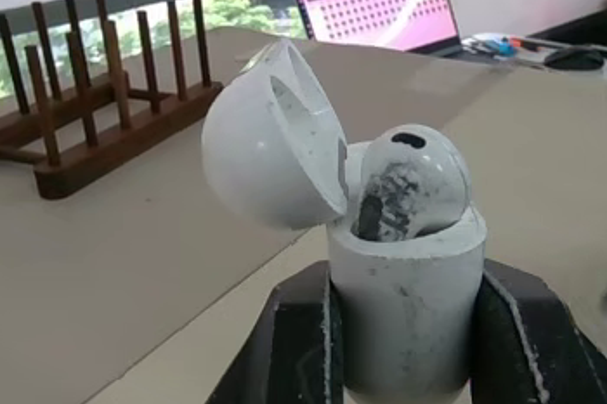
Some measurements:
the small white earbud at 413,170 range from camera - 8 cm
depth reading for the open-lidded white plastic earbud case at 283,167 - 8 cm
